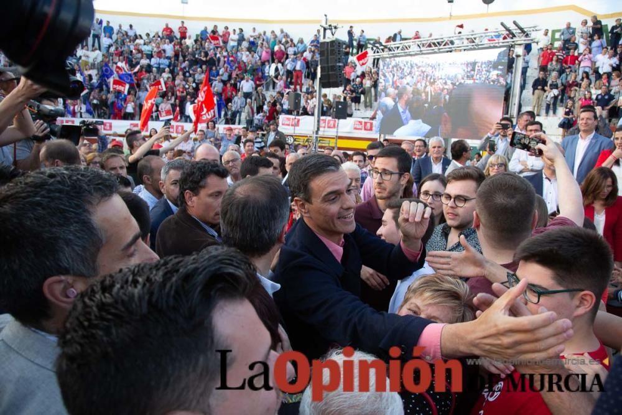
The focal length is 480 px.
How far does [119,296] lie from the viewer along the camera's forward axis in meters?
0.90

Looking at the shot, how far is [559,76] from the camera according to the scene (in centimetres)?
1664

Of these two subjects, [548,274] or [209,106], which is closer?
[548,274]

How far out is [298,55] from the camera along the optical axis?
24.2m

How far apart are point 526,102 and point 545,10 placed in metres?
8.40

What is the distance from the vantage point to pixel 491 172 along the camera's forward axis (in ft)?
17.9

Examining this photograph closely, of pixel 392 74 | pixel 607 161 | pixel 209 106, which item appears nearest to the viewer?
pixel 607 161

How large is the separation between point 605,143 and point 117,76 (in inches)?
803

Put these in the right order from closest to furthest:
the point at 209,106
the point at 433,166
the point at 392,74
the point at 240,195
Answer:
1. the point at 240,195
2. the point at 433,166
3. the point at 209,106
4. the point at 392,74

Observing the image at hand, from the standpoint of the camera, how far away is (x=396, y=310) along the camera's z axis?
2.50 meters

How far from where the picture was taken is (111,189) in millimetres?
1472

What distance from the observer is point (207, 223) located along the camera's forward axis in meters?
3.40

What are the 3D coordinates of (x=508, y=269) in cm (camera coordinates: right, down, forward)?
(88, 28, 213)

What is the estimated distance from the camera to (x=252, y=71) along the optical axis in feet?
78.9

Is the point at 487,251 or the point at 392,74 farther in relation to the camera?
the point at 392,74

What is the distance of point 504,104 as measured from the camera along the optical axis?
15.3 m

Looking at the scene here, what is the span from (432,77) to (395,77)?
1.58 meters

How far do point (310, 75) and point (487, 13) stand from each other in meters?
9.94

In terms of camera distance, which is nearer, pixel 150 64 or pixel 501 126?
pixel 501 126

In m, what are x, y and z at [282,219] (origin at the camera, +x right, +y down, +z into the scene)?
(-0.13, 0.06, 2.16)

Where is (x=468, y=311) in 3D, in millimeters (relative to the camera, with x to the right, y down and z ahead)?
(597, 395, 1815)

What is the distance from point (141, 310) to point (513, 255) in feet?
6.27

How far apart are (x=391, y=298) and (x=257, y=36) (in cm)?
2676
